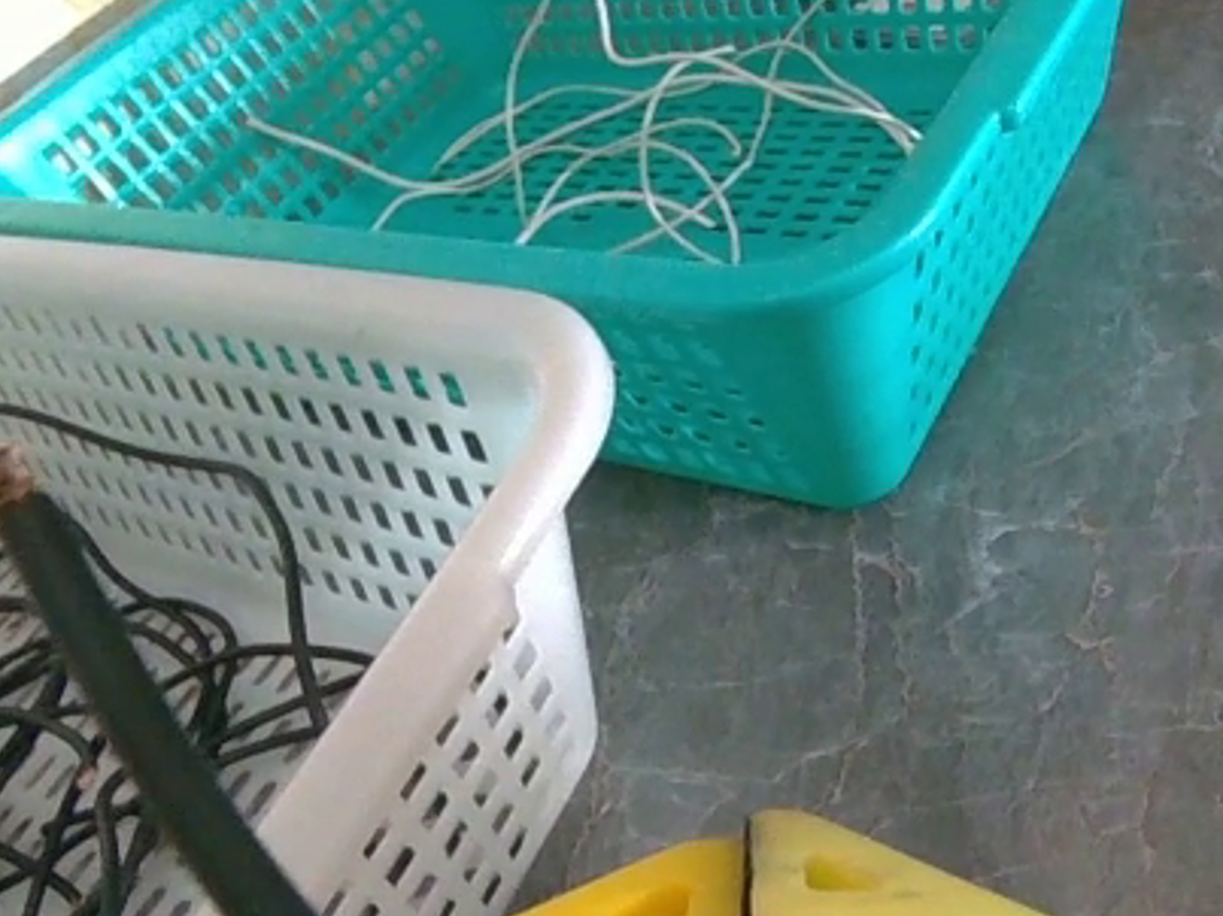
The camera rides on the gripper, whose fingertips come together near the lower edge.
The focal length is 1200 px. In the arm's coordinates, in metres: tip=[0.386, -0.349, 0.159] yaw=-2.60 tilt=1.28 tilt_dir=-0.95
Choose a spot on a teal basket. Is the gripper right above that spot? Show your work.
Teal basket: pixel (796, 365)
Going straight down, the gripper lands: below the picture
Gap right in the picture ~ -0.012 m
Gap up in the picture ~ 0.143 m
Picture right, in the arm's axes = (cos(yaw), sin(yaw)) = (cos(-2.60), sin(-2.60)) = (-0.857, -0.516)
Picture up, in the arm's axes = (-sin(yaw), cos(yaw)) = (0.516, -0.857)
Move = gap right * picture right + gap up * picture up = -0.012 * (-0.857, -0.516) + 0.143 * (0.516, -0.857) = (0.084, -0.116) m
Goal = tip + move = (0.386, -0.349) + (0.084, -0.116) = (0.470, -0.465) m
Distance to move = sqrt(0.084**2 + (-0.116)**2) = 0.143 m
Lined up (within 0.02 m)? 0.143 >= 0.02, so no
